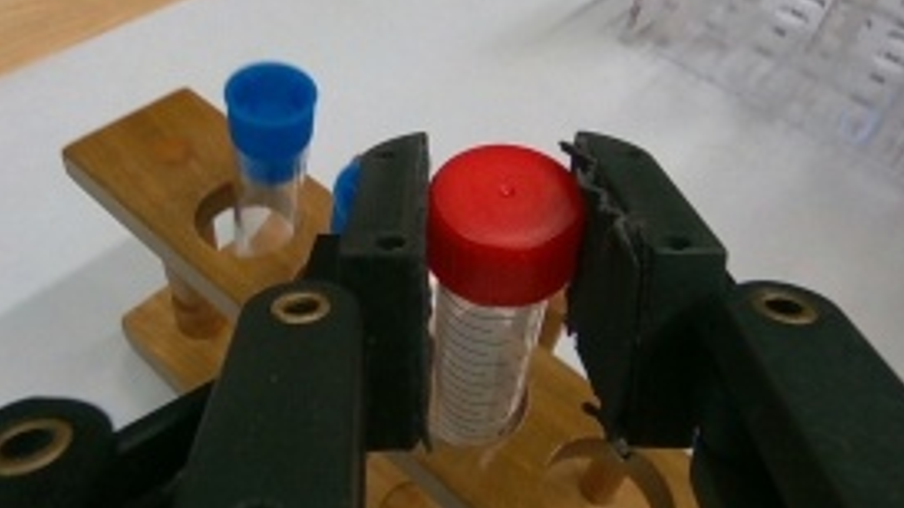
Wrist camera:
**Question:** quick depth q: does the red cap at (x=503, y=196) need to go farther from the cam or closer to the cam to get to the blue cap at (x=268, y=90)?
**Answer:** farther

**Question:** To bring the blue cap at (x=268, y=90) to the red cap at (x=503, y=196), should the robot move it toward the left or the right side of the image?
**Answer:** right

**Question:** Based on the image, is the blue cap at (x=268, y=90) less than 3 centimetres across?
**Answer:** yes

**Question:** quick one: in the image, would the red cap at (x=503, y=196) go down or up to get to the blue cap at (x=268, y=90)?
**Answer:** up

